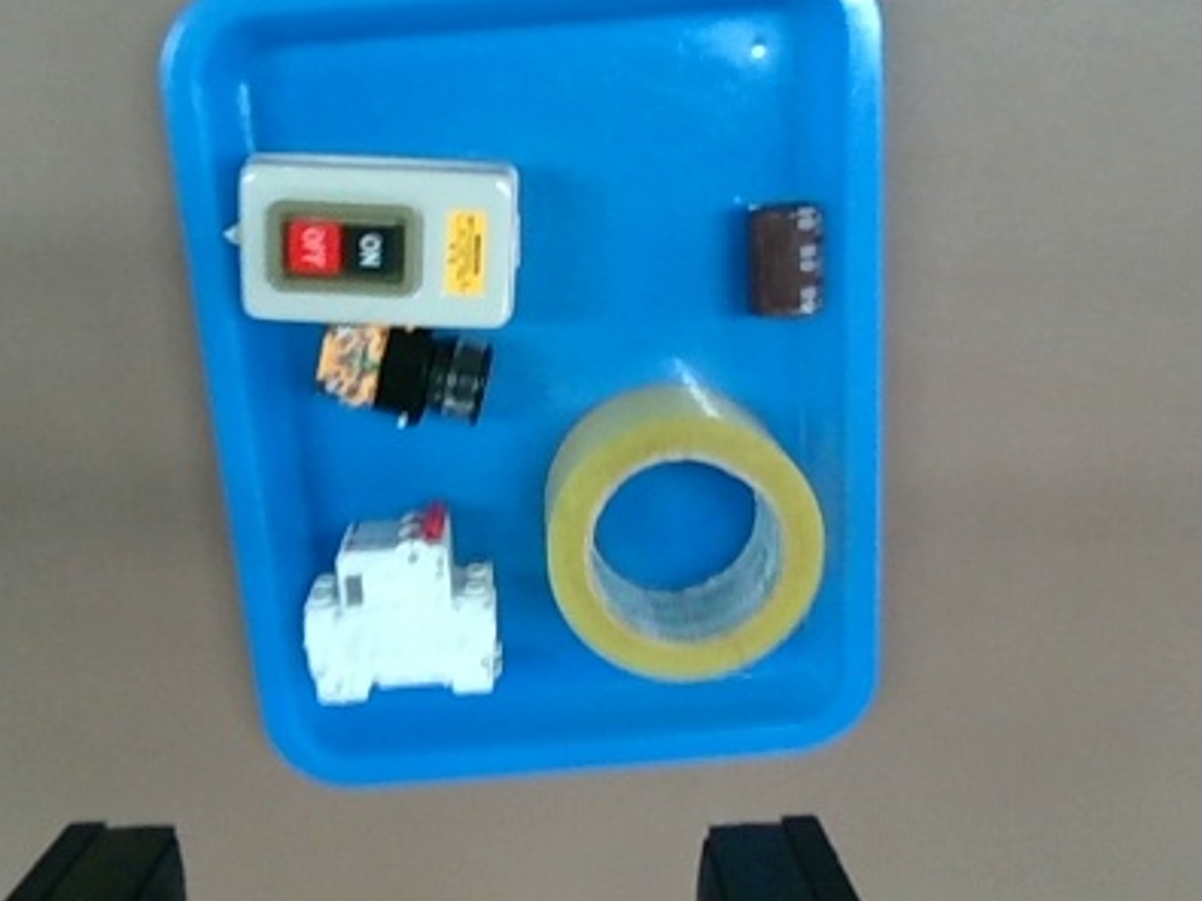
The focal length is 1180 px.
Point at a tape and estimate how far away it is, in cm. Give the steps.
Pixel: (701, 631)
Edge pixels: (679, 388), (692, 680)
Span in pixels = √((692 − 679)² + (680 − 388)²) = 292 px
True span ≈ 11.8 cm
Depth = focal length × true span / span in pixels = 1180 × 11.8 / 292 = 47.7 cm
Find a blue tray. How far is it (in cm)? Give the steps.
Pixel: (667, 89)
Edge pixels: (211, 390), (881, 334)
Span in pixels = √((881 − 211)² + (390 − 334)²) = 672 px
True span ≈ 26.4 cm
Depth = focal length × true span / span in pixels = 1180 × 26.4 / 672 = 46.4 cm
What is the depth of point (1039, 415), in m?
0.502
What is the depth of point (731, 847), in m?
0.163
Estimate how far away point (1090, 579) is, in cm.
52.4
